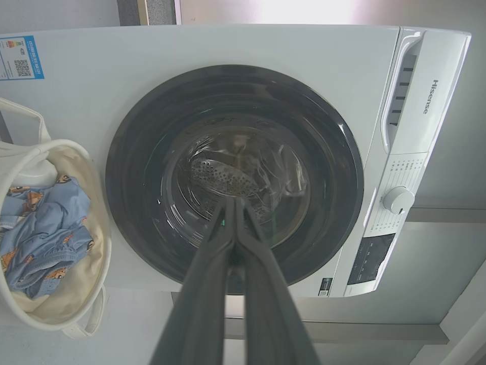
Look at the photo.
how wide the round white dial is? Round it. Spell it out. -> Five centimetres.
